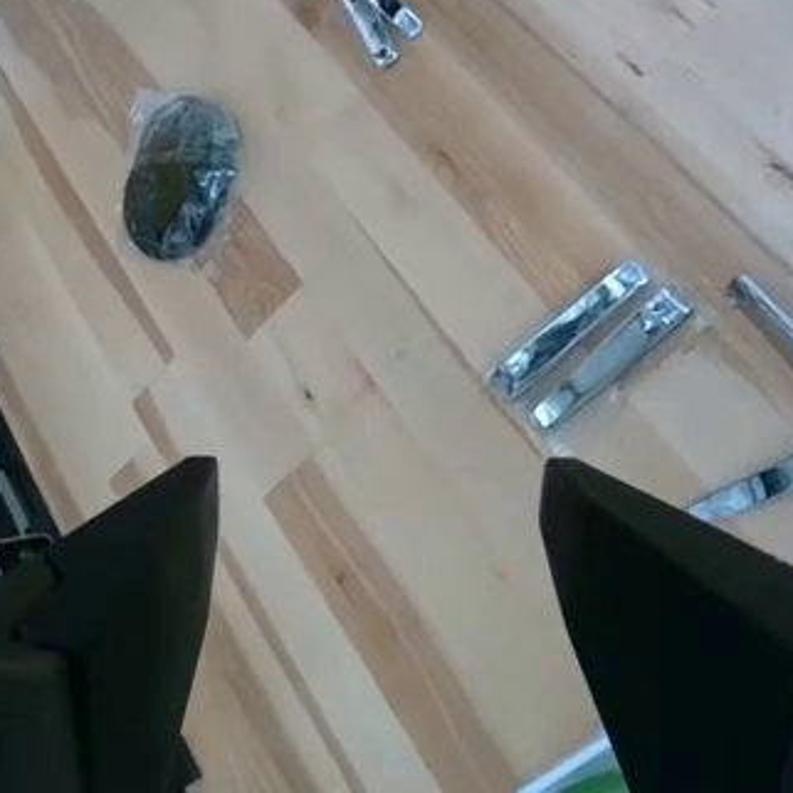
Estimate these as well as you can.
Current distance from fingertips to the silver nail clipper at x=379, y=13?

~360 mm

